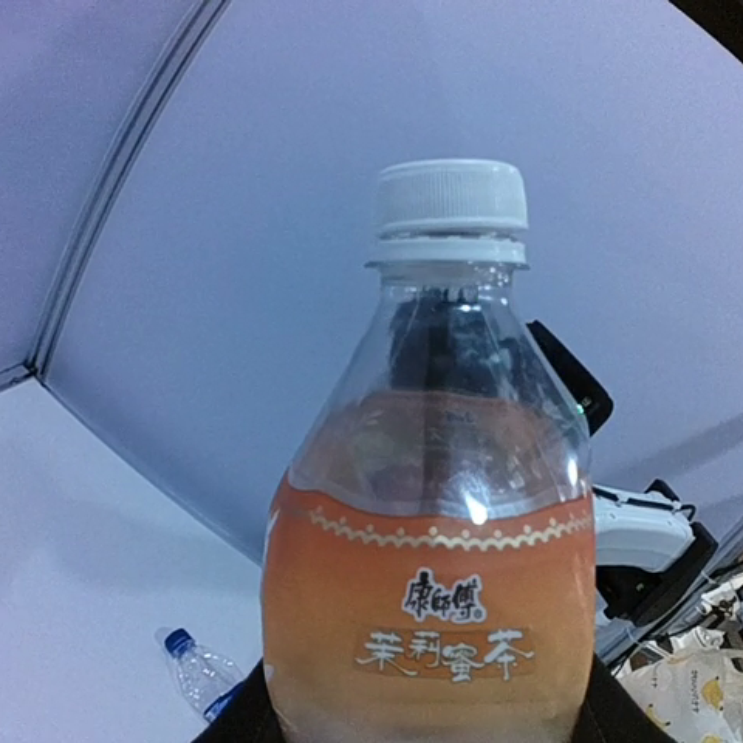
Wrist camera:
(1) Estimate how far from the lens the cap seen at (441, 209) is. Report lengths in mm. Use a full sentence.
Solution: In camera coordinates, the cap seen at (441, 209) has a depth of 85 mm.
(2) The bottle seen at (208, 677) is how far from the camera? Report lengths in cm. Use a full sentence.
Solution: Along the camera's viewing axis, the bottle seen at (208, 677) is 49 cm out.
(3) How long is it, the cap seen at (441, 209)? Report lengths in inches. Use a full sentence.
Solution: Taking its longest dimension, the cap seen at (441, 209) measures about 1 in.
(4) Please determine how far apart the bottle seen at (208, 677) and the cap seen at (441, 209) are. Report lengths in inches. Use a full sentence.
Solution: A straight line from the bottle seen at (208, 677) to the cap seen at (441, 209) would be 23 in long.
